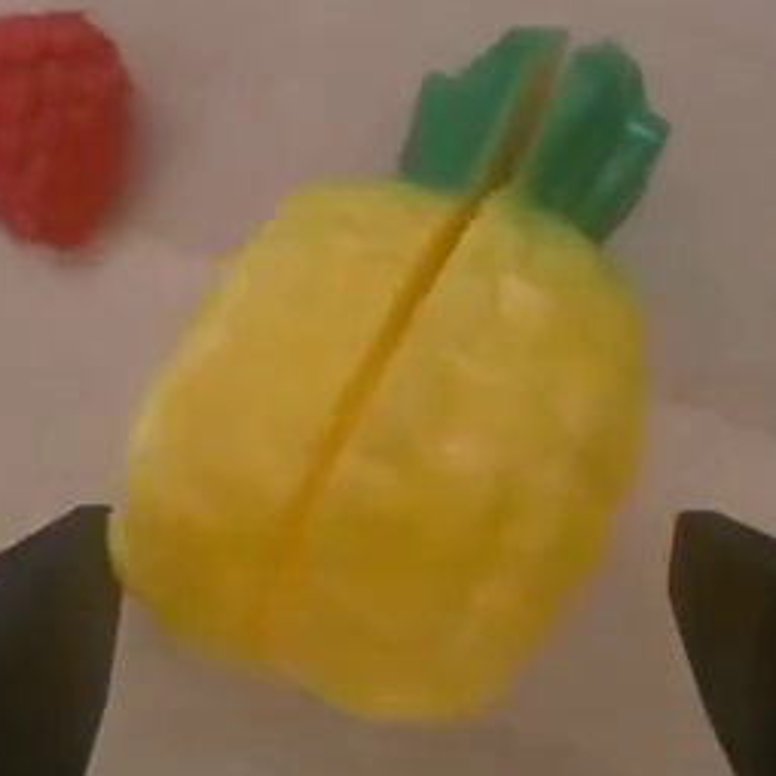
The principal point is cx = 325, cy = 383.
**Question:** how far is the yellow toy pineapple from the camera along each axis (x right, y up, z backward)? give three numbers in inches.
**Answer:** [0.2, -0.4, -3.4]

**Question:** The camera defines the axes x right, y up, z backward. What's the position of the red raspberry relative to it in inches?
**Answer:** [-1.3, 1.1, -4.6]

